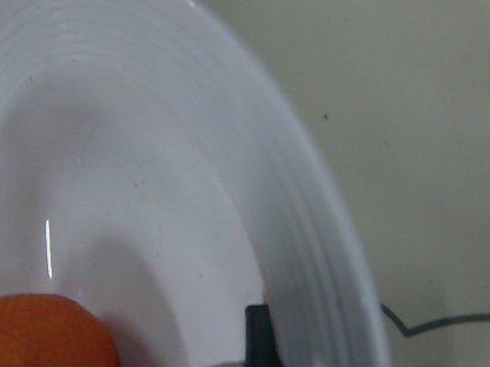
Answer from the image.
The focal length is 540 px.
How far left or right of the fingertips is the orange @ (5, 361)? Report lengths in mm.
Maybe 82 millimetres left.
